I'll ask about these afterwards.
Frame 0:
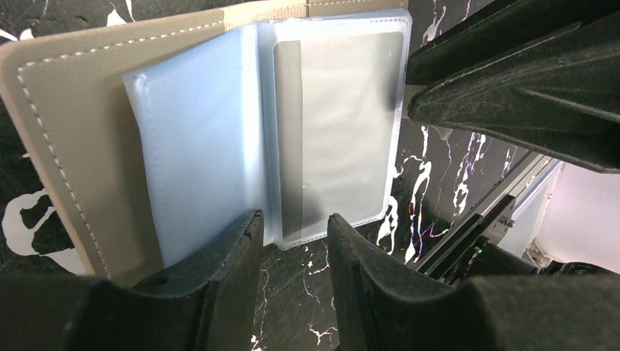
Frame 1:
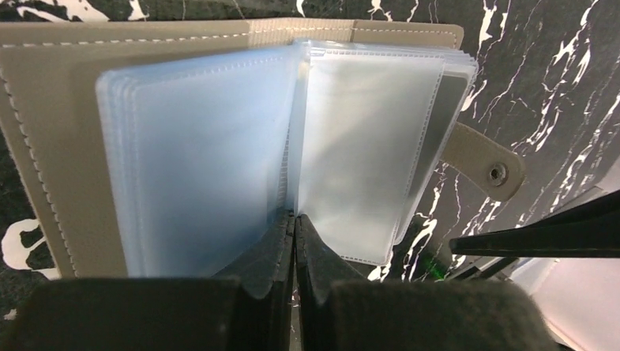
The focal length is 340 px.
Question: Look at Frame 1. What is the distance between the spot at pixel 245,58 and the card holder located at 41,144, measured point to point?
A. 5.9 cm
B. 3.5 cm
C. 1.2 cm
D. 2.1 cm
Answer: A

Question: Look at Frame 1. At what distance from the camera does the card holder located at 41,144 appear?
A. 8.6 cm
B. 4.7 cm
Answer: A

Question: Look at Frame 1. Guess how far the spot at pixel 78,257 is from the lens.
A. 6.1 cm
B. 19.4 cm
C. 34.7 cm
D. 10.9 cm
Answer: D

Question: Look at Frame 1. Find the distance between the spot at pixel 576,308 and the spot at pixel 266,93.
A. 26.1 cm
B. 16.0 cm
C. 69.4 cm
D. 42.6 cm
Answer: C

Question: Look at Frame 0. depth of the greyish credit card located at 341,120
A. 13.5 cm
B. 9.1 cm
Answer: A

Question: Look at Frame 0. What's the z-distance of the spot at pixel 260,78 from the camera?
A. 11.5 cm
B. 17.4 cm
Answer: A

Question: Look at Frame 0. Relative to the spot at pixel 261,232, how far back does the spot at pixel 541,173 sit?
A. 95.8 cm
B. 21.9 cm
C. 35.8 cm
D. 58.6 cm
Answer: C

